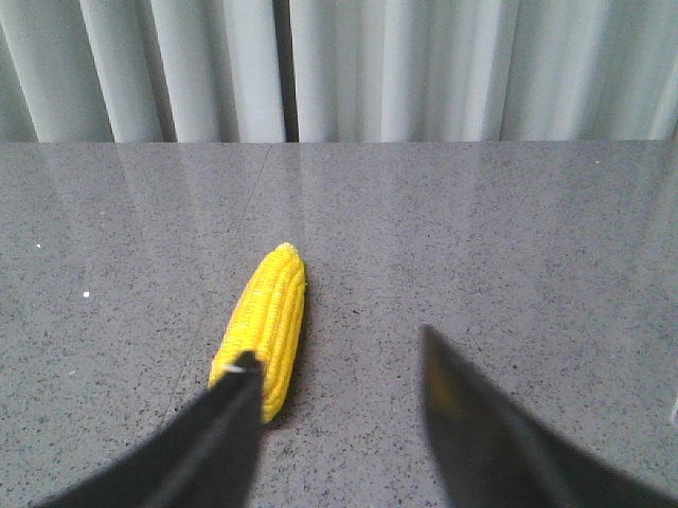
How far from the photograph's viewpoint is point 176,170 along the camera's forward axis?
0.653 meters

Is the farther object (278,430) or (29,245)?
(29,245)

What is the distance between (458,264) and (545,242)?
9.4cm

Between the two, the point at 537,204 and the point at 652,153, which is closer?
the point at 537,204

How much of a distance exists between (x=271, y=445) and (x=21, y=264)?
319mm

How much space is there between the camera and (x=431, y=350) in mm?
111

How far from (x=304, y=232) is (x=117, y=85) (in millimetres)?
365

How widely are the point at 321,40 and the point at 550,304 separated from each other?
430 mm

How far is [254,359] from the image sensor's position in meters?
0.105

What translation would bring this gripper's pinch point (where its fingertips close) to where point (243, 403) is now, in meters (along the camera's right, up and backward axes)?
(-0.019, 0.004, 0.025)

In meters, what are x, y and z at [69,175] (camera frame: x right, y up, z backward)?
(-0.328, 0.082, -0.648)

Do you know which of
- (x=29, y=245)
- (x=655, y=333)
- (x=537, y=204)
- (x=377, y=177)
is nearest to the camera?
(x=655, y=333)

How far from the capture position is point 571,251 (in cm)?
48.8

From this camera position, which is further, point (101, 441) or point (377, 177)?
point (377, 177)

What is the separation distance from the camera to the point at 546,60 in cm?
67.0

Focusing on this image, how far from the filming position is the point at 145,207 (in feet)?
1.884

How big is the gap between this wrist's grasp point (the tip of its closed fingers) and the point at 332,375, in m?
0.257

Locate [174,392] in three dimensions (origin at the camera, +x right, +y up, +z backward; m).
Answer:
(-0.110, -0.102, -0.357)

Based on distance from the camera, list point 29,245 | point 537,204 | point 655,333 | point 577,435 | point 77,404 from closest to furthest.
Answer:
point 577,435, point 77,404, point 655,333, point 29,245, point 537,204

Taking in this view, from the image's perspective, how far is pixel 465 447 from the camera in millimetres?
84

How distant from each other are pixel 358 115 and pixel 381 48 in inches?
3.94

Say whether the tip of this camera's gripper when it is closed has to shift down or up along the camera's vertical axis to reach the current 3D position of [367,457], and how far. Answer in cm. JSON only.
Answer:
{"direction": "down", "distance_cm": 9.7}

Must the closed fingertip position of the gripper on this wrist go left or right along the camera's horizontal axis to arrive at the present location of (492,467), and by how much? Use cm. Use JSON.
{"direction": "right", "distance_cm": 1.8}

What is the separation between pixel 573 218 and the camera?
53.7cm

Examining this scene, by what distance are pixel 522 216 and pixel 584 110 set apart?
248mm

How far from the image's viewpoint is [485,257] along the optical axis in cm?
48.1

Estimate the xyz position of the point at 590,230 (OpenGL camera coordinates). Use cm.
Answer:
(25.1, 1.1, -51.7)
